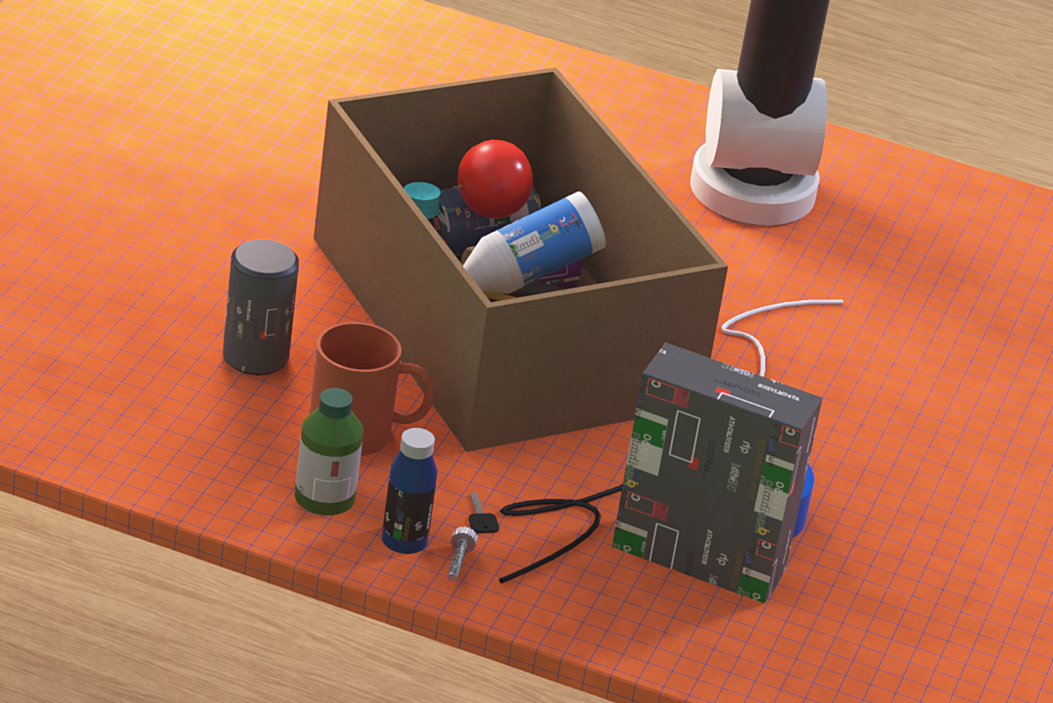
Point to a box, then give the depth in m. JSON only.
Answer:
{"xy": [715, 472], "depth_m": 3.149}

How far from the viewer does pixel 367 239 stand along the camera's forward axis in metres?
3.473

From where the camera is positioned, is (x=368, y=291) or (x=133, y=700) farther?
(x=133, y=700)

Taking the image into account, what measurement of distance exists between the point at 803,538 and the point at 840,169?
678 millimetres

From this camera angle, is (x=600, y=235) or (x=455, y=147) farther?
(x=455, y=147)

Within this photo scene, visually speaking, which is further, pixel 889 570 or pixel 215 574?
pixel 215 574

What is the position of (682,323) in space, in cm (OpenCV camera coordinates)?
(15.2, -2.8, 336.5)

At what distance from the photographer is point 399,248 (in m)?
3.403

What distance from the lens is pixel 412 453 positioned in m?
3.139

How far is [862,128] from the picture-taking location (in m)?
5.735

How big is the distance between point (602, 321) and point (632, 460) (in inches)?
7.40

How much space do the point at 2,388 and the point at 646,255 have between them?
657 mm

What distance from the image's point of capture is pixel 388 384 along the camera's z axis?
10.748 feet

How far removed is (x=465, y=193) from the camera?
3.526 metres

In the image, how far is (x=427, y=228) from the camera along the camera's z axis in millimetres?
3336

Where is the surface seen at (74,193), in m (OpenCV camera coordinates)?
(-0.473, -0.166, 3.617)

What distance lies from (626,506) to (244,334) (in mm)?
429

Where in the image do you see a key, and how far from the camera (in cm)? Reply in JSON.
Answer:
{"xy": [482, 519], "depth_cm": 324.9}

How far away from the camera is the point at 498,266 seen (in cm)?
335.3
